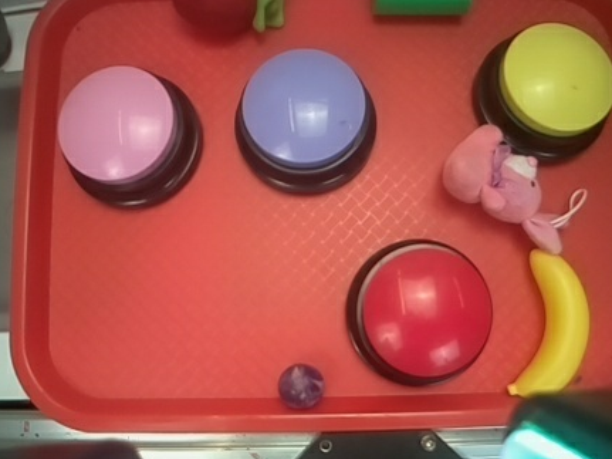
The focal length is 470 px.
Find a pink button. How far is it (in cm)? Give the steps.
Pixel: (118, 122)
Opposite edges: (98, 181), (135, 69)
Apparent size = √((135 - 98)² + (181 - 69)²) = 118 px
True size ≈ 7.0 cm
Depth = focal length · true size / apparent size = 470 · 7.0 / 118 = 27.9 cm
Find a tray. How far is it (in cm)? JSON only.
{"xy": [162, 319], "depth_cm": 29.2}
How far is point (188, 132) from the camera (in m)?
0.28
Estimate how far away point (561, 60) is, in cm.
26.6
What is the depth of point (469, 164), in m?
0.27
